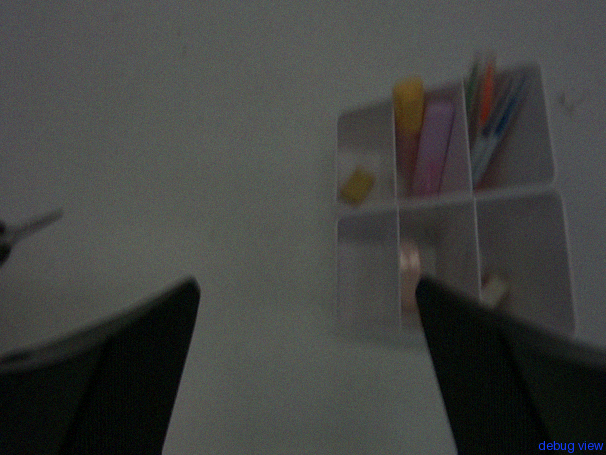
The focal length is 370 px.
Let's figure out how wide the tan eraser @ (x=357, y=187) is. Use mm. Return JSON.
{"result_mm": 23}
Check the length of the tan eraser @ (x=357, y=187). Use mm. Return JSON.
{"result_mm": 35}
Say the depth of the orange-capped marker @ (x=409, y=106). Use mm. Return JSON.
{"result_mm": 290}
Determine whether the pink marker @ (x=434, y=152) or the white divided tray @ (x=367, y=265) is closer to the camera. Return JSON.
{"result": "pink marker"}
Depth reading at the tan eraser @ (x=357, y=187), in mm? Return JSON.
{"result_mm": 372}
